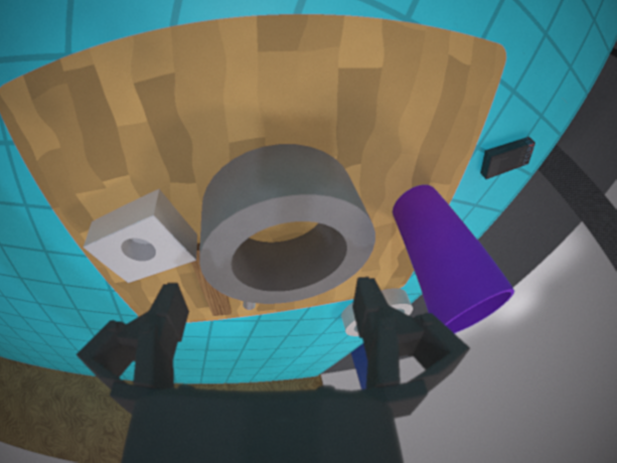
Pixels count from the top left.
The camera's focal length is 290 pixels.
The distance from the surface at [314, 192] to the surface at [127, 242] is 0.145 m.
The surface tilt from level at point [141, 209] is 90 deg.
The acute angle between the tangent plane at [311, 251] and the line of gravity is 0 deg.
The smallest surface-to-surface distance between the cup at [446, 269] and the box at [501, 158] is 0.047 m.
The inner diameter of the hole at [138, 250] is 0.026 m.
